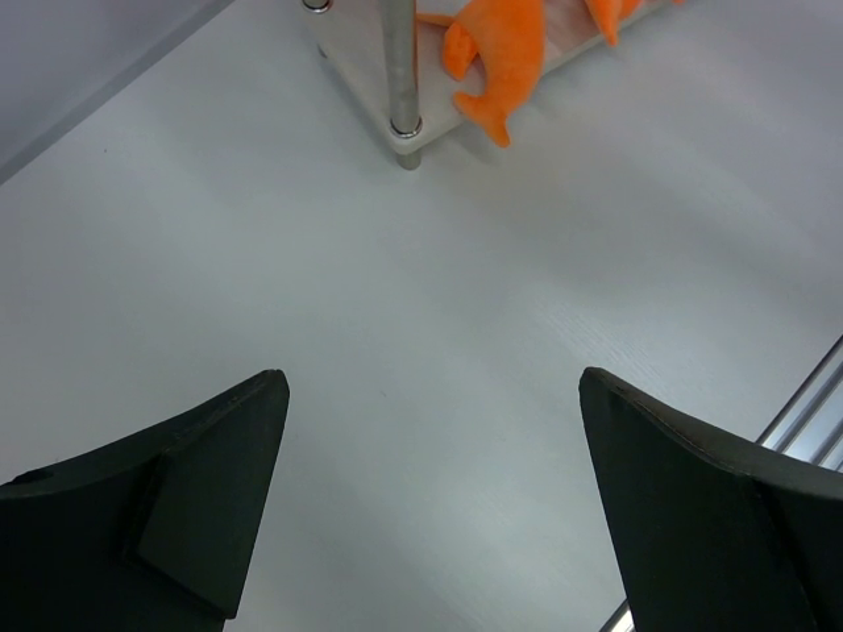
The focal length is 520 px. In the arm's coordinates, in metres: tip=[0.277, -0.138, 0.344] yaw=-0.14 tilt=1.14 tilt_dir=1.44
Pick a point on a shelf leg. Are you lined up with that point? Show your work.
Shelf leg: pixel (399, 99)
Spot straight below the gripper: (440, 433)
Gap right in the image ≈ -0.032 m
Gap up in the image ≈ 0.255 m
Image right, in the arm's axes = (cos(yaw), sin(yaw)) = (cos(-0.14), sin(-0.14)) = (0.990, -0.140)
Image up, in the arm's axes = (-sin(yaw), cos(yaw)) = (0.140, 0.990)
Move = gap right · image right + gap up · image up = -0.032 · (0.990, -0.140) + 0.255 · (0.140, 0.990) = (0.004, 0.257) m
Target = tip + move = (0.277, -0.138) + (0.004, 0.257) = (0.281, 0.119) m
Distance to move = √(0.004² + 0.257²) = 0.257 m
Lined up (within 0.02 m)? 0.257 ≥ 0.02, so no
